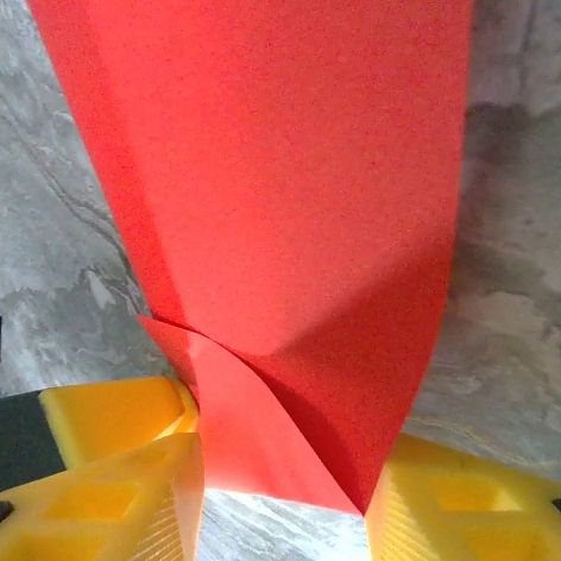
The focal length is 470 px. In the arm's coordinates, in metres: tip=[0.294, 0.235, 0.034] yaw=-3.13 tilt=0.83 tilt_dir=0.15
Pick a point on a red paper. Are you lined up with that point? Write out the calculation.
Red paper: pixel (271, 133)
Going straight down, the gripper lands at: (311, 428)
Error right in the image ≈ -0.011 m
Error up in the image ≈ 0.059 m
Image right, in the arm's axes = (cos(yaw), sin(yaw)) = (cos(-3.13), sin(-3.13)) = (-1.000, -0.012)
Image up, in the arm's axes = (-sin(yaw), cos(yaw)) = (0.012, -1.000)
Move = error right · image right + error up · image up = -0.011 · (-1.000, -0.012) + 0.059 · (0.012, -1.000) = (0.012, -0.059) m
Target = tip + move = (0.294, 0.235) + (0.012, -0.059) = (0.306, 0.176) m
Length of the move = √(0.012² + (-0.059)²) = 0.060 m
Lined up (within 0.02 m)? 0.060 ≥ 0.02, so no
